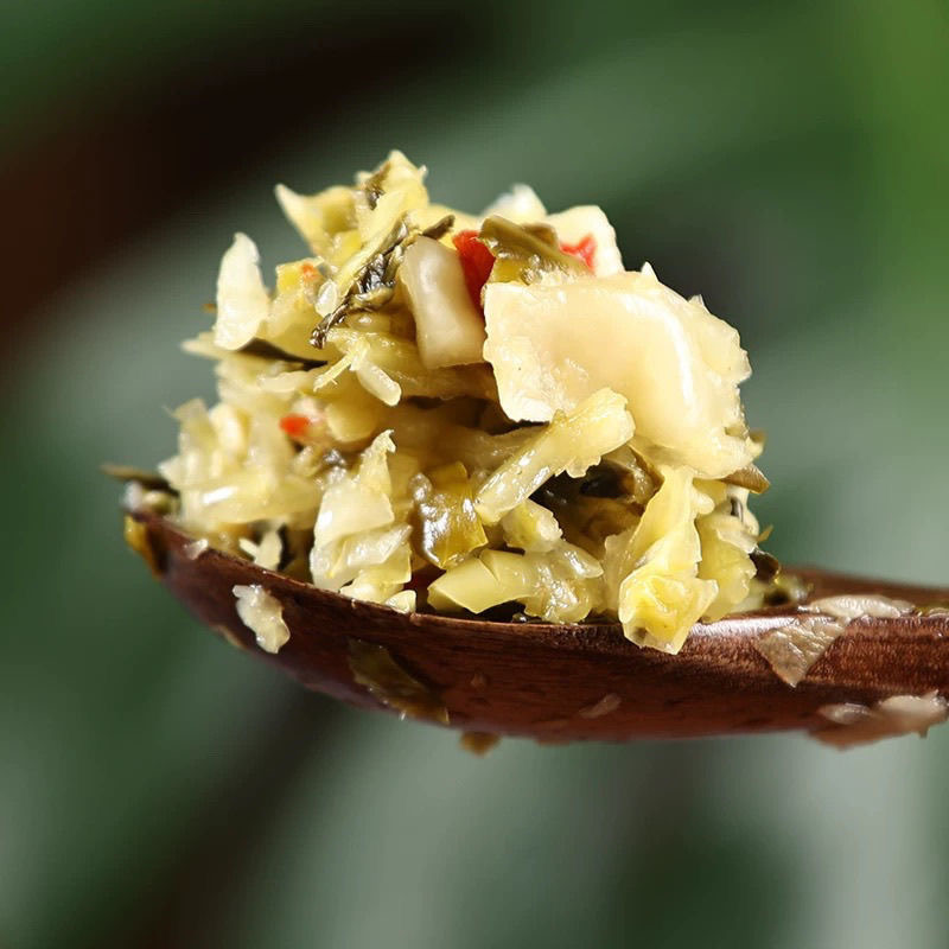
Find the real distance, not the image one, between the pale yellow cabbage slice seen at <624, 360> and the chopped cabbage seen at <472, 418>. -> 1.8 cm
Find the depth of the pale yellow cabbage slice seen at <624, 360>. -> 13.0 cm
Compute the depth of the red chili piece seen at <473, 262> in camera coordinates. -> 13.7 cm
